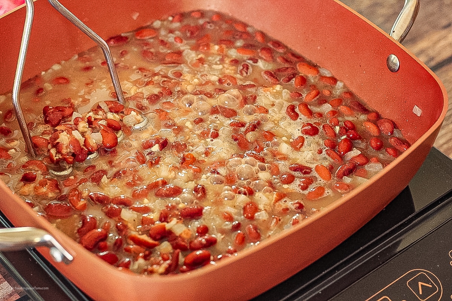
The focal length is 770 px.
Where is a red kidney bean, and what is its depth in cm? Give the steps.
Position in the image: (143, 241)
Opposite edges: (128, 236), (158, 245)
Span in the image = sqrt((158 - 128)^2 + (245 - 236)^2) = 31 px
Physical span: about 1.8 cm
Distance = focal length * physical span / span in the image = 770 * 1.8 / 31 = 44.7 cm
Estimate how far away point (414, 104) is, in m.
0.525
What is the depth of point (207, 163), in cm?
51.5
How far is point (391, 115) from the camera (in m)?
0.548
